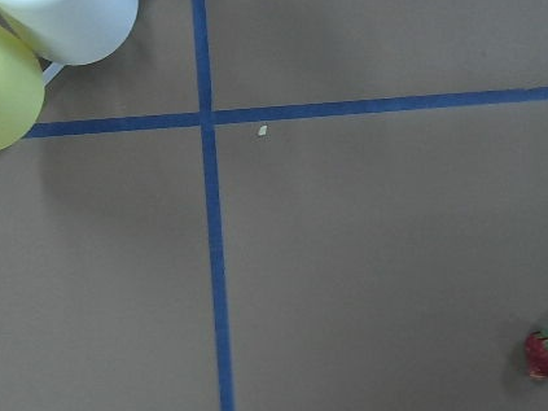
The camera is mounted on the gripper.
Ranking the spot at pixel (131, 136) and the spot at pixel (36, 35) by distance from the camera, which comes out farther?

The spot at pixel (131, 136)

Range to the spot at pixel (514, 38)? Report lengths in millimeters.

447 millimeters

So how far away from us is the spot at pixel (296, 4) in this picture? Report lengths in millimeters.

438 millimeters

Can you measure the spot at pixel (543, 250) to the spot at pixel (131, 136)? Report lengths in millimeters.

305 millimeters

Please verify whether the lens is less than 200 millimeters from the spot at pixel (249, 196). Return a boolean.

False

